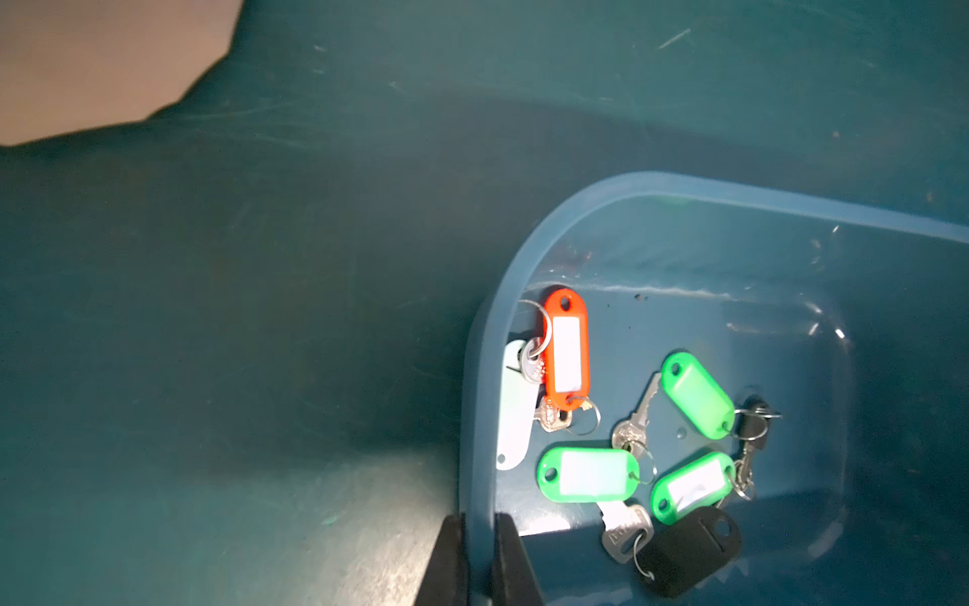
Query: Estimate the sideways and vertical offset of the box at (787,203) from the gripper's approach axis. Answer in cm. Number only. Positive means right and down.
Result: (10.0, -7.0)
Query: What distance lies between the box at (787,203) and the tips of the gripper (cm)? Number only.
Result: 13.2
